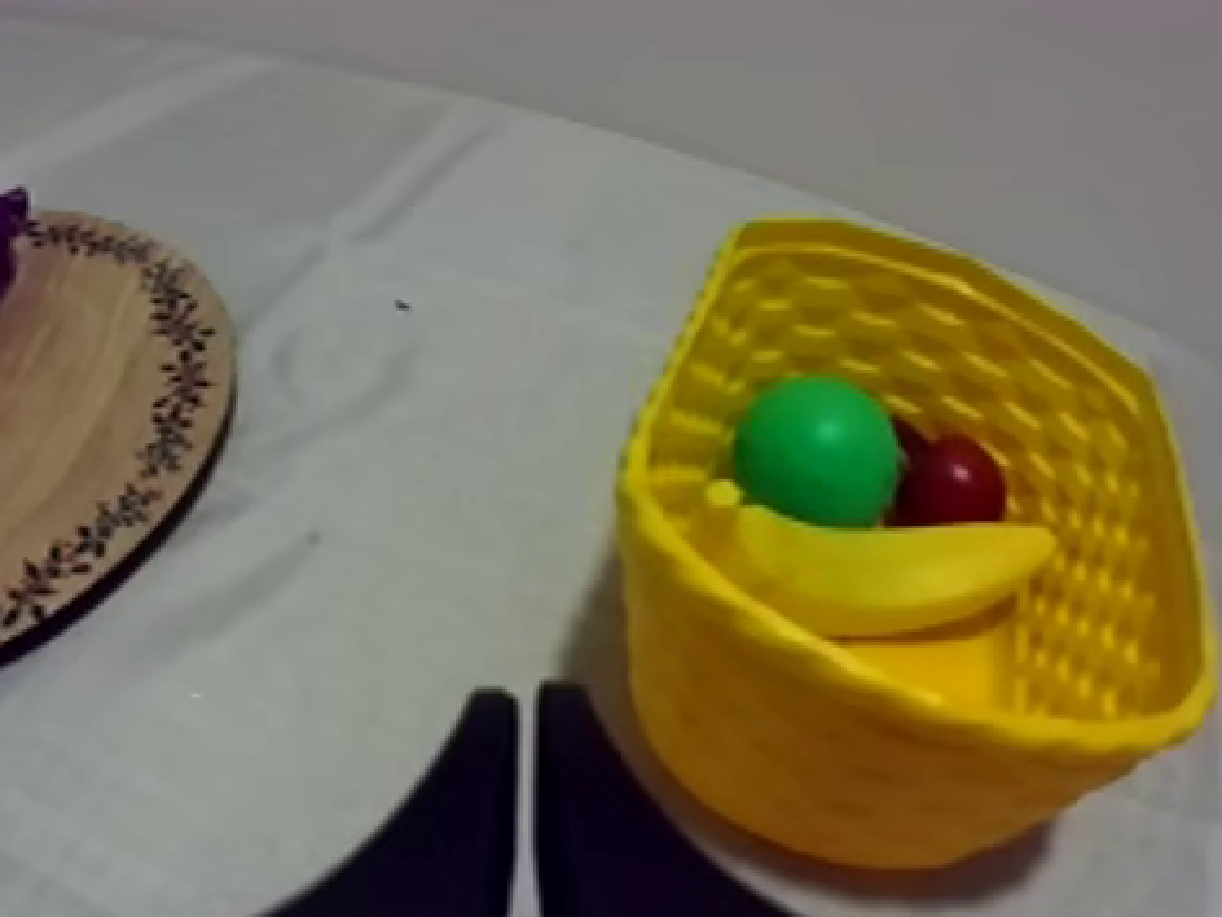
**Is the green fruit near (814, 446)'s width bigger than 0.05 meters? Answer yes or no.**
yes

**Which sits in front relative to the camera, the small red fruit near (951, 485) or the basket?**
the basket

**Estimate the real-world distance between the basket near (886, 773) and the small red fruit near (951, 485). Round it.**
0.17 meters

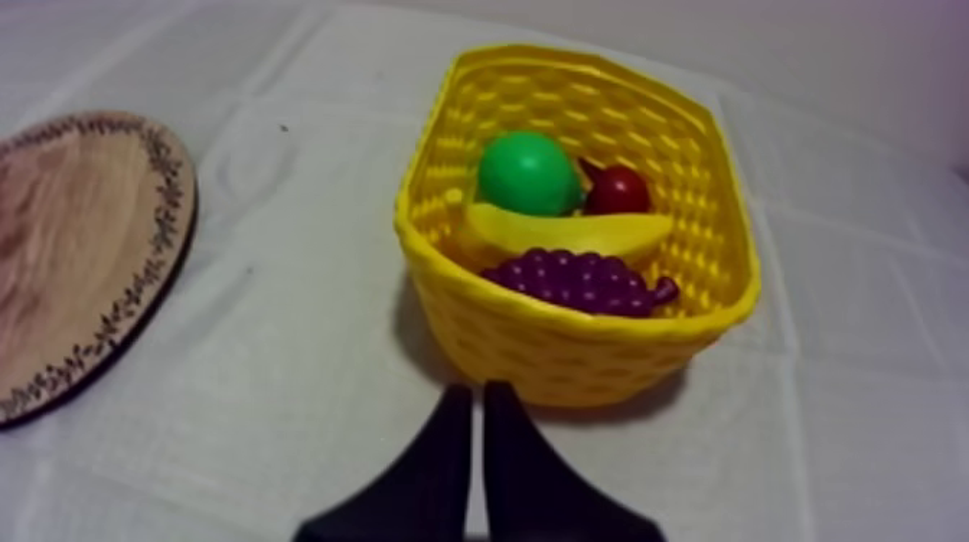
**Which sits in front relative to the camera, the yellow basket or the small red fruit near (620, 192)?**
the yellow basket

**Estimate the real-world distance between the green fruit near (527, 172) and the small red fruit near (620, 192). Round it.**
0.07 meters

